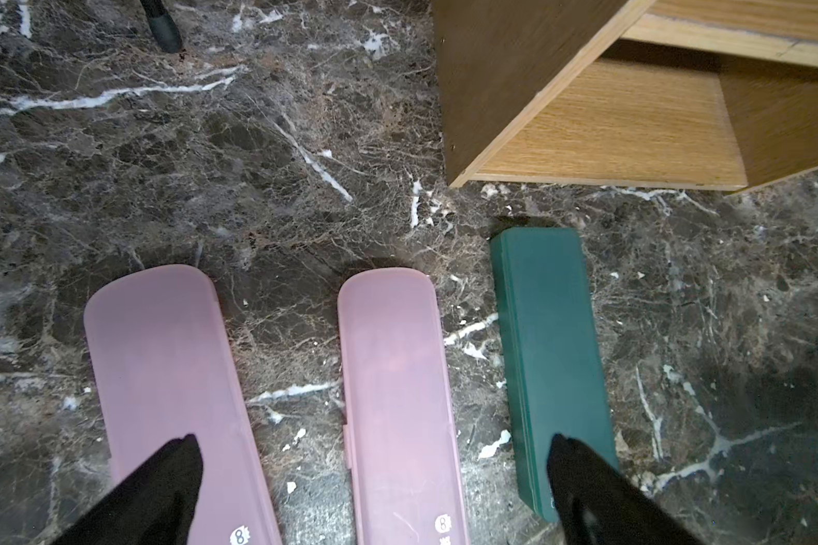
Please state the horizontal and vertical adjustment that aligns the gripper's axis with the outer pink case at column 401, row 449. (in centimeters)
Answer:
right: 1.4 and down: 12.4
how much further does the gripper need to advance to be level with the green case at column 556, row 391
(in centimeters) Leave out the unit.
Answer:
12.3
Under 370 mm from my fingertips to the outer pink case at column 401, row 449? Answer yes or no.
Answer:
Yes.
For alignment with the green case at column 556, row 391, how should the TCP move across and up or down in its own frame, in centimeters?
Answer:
right: 12.9 and down: 10.8
